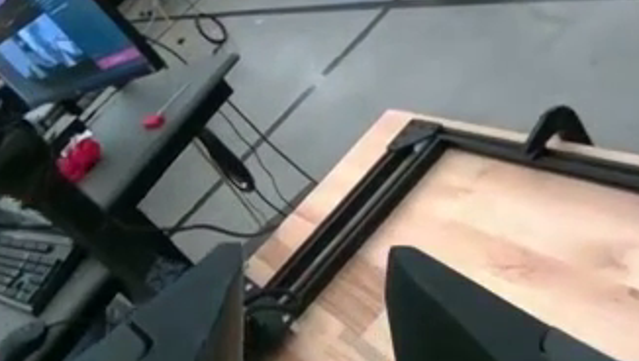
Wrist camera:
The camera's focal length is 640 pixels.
What's the depth to the point at [296, 271] (centimetres)?

85.4 centimeters

Is the point at [108, 234] less than 40 centimeters away from where the picture was taken?

no

How far is the point at [112, 48] from me, looking through this camera (centimetres)?

100.7 centimeters

What's the front-to-back distance from the point at [104, 310] to the point at [138, 87], relative to the camera (centimetres)?

37.8 centimeters

How much distance separates the camera from the point at [492, 189] (centimetres)?

77.9 centimeters

Where along the depth axis is the point at [283, 140], counting from the camera (centimetres)?

327.7 centimeters

Please compute the straight-line distance between the point at [112, 48] and the point at [108, 234]. I need it in centimetres.

45.1 centimeters

